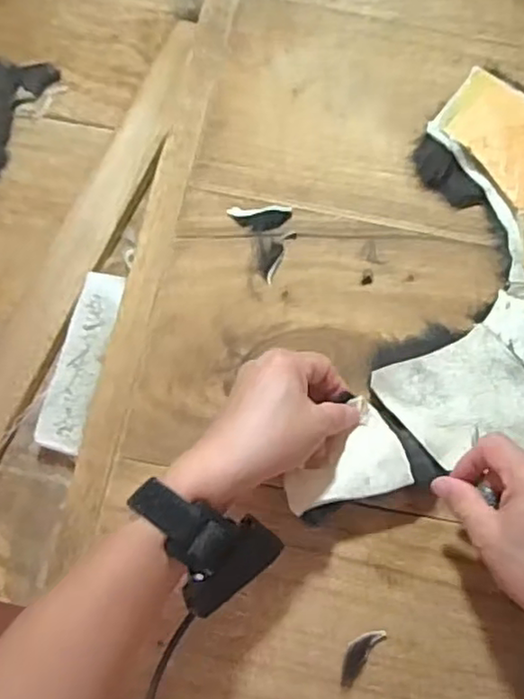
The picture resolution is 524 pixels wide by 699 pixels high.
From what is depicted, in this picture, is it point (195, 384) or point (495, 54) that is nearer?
point (195, 384)

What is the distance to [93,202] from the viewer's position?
24.68 inches

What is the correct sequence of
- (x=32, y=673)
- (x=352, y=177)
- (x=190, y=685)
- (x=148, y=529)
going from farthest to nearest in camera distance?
(x=352, y=177)
(x=190, y=685)
(x=148, y=529)
(x=32, y=673)

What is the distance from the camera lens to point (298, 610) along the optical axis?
444mm

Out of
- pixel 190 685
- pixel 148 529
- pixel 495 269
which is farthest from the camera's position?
pixel 495 269

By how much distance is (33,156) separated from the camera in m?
0.670

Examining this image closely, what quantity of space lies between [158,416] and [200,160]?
217 mm

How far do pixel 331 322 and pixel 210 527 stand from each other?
21.3 centimetres

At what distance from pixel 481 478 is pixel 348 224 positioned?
0.792 feet

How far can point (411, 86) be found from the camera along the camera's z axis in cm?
58.4

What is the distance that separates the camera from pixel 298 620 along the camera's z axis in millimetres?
441

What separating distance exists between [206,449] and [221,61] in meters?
0.376

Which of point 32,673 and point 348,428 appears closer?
point 32,673

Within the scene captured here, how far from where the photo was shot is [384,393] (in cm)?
47.3

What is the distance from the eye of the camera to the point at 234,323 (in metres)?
0.533

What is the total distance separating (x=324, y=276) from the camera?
0.538m

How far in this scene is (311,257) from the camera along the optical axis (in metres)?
0.543

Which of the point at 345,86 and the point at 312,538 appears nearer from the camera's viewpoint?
the point at 312,538

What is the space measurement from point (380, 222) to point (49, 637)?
0.389 m

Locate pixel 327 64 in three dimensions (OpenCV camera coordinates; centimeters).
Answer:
(6.0, -23.1, 60.3)

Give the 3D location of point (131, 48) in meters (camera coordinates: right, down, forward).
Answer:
(-0.110, -0.264, 0.694)

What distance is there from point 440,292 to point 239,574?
0.882 ft

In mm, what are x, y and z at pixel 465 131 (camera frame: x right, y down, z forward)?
(161, -165, 532)
